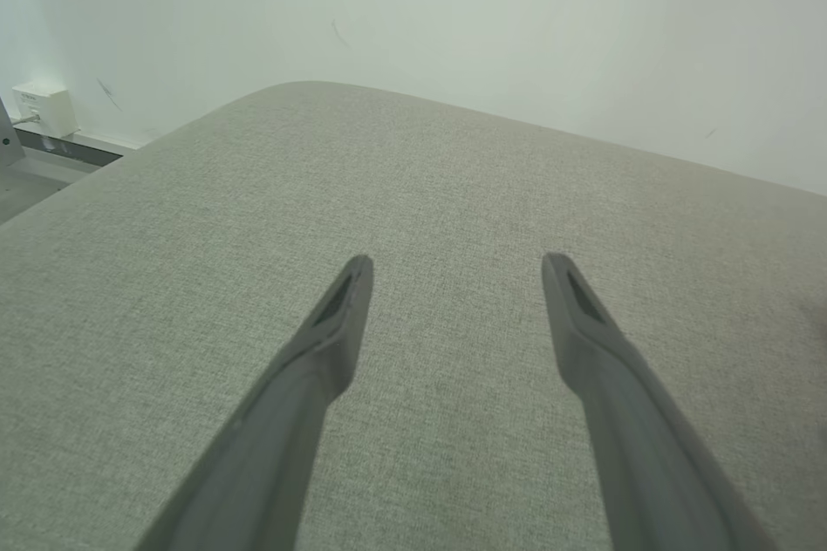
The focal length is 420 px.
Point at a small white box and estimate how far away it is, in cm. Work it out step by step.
Pixel: (43, 100)
Edges: (37, 83), (55, 137)
Apparent span = √((55 − 37)² + (137 − 83)²) = 57 px
Actual span ≈ 10.8 cm
Distance = focal length × actual span ÷ apparent span = 420 × 10.8 ÷ 57 = 79.6 cm
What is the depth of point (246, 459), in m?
0.059
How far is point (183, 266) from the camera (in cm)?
23.0
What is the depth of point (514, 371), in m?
0.205
